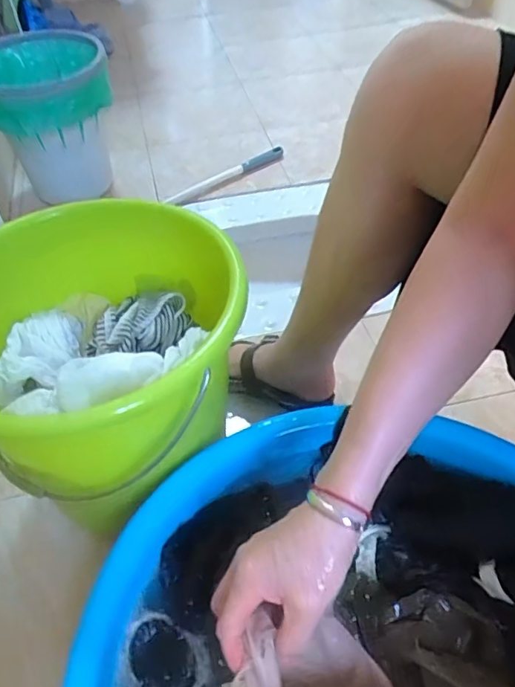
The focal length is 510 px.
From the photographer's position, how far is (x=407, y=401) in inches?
14.11

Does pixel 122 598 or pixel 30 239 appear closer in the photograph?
pixel 122 598

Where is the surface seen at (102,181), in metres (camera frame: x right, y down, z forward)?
(-0.342, -0.355, 1.132)

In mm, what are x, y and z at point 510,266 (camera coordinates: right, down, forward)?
(161, -49, 335)

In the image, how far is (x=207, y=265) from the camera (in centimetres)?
59.9

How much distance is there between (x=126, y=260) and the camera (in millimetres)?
631

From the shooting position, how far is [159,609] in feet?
1.47

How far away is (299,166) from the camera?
1.22 metres

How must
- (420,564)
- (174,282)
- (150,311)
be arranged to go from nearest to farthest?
(420,564) < (150,311) < (174,282)

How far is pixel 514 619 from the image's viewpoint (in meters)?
0.40

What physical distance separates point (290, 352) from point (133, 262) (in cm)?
22.6

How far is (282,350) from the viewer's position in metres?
0.66

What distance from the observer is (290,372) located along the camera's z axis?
0.69 metres

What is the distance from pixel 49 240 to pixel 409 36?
0.41 m

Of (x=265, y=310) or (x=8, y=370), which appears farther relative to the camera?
(x=265, y=310)

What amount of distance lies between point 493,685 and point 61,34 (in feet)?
3.98

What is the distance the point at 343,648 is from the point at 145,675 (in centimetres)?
16.6

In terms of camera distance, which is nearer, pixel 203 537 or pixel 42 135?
pixel 203 537

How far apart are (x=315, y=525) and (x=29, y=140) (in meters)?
0.91

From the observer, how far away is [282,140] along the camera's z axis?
1315 millimetres

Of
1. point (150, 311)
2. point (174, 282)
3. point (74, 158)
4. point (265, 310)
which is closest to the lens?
point (150, 311)

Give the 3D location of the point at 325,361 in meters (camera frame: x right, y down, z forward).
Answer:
(0.090, 0.024, 0.680)

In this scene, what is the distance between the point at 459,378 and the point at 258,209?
81.5 centimetres
